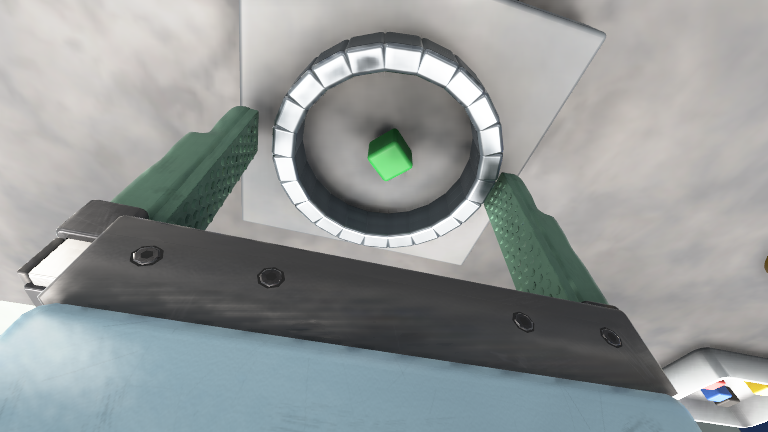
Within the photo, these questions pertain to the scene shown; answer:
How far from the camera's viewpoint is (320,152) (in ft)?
0.530

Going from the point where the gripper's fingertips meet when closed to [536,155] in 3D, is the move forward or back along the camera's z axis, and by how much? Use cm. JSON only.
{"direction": "forward", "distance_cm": 3.2}

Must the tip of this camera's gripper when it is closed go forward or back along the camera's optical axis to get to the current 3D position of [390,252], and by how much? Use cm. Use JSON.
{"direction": "forward", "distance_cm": 8.4}

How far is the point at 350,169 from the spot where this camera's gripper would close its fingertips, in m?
0.023

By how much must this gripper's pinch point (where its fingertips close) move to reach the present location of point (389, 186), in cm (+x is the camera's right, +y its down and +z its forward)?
(0.4, 0.9, 2.3)

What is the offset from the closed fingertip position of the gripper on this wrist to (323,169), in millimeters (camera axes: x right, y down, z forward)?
(-30, 1, 17)

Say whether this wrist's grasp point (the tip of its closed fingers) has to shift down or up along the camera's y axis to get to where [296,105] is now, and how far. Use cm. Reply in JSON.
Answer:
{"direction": "up", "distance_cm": 1.8}

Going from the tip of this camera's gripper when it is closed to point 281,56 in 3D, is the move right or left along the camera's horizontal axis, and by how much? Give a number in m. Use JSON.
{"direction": "left", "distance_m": 0.041}

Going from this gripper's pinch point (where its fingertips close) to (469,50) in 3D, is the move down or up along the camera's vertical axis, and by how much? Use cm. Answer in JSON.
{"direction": "up", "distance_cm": 4.1}

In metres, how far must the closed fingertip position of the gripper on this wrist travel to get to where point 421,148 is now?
0.022

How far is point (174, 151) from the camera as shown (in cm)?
10.0

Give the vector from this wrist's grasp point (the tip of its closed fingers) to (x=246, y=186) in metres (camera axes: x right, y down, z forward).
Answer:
(-0.073, 0.009, 0.025)

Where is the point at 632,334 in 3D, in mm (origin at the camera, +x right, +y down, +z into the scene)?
(55, 26, 72)

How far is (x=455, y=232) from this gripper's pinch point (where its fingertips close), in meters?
0.070

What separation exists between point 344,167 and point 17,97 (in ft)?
0.563

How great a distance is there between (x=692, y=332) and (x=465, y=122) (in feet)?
1.027

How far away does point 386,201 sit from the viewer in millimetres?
180

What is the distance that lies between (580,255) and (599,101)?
4.52 inches

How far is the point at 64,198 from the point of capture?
0.687ft

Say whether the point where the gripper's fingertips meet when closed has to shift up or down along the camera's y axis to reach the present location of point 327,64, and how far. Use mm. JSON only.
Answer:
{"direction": "up", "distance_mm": 29}
